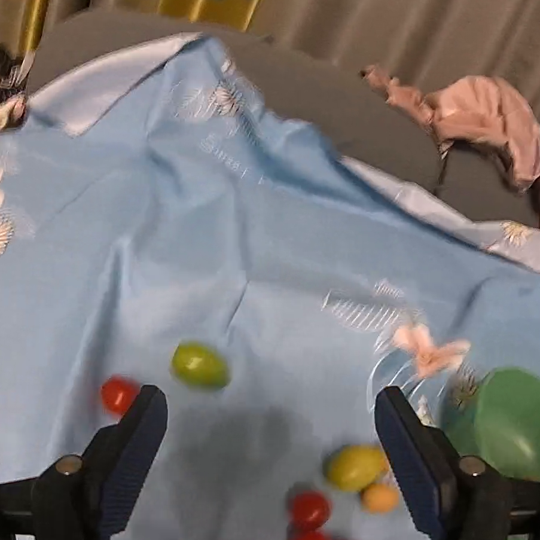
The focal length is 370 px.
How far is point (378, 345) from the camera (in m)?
0.348
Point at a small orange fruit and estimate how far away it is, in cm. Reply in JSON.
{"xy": [379, 498], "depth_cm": 22.7}
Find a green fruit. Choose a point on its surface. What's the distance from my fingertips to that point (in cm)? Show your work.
Where the fingertips would meet: at (275, 394), depth ≈ 13.1 cm
Green fruit: at (200, 365), depth ≈ 25.5 cm
Ahead = object depth - fingertip depth = 25.5 - 13.1 = 12.4 cm
Right of the fingertips ≈ -5.4 cm
Down from the fingertips ≈ 1.3 cm
Total distance = √(ahead² + right² + down²) = √(12.4² + (-5.4)² + 1.3²) = 13.6 cm
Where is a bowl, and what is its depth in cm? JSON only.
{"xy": [520, 430], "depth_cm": 32.0}
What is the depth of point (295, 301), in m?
0.335
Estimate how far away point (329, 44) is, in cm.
80.0
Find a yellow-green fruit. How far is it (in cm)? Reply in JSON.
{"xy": [351, 466], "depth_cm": 23.2}
